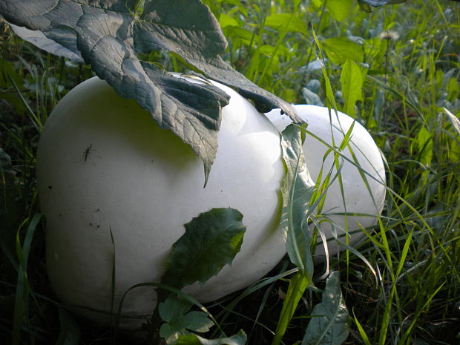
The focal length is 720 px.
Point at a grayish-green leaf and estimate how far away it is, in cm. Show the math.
Pixel: (296, 202)
Opposite edges: (291, 125), (303, 273)
Span in pixels = sqrt((303 - 291)^2 + (273 - 125)^2) = 148 px
Actual span ≈ 16.3 cm
Depth = focal length * actual span / span in pixels = 720 * 16.3 / 148 = 79.3 cm
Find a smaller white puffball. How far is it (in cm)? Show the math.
Pixel: (352, 177)
Opposite edges: (317, 106), (362, 235)
Span in pixels = sqrt((362 - 317)^2 + (235 - 106)^2) = 137 px
Actual span ≈ 17.1 cm
Depth = focal length * actual span / span in pixels = 720 * 17.1 / 137 = 89.9 cm
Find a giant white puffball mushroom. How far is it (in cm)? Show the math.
Pixel: (148, 197)
Opposite edges: (41, 206), (279, 186)
Span in pixels = sqrt((279 - 41)^2 + (206 - 186)^2) = 239 px
Actual span ≈ 24.7 cm
Depth = focal length * actual span / span in pixels = 720 * 24.7 / 239 = 74.4 cm
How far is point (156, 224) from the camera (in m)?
0.726
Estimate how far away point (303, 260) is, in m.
0.743
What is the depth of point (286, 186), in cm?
78.9
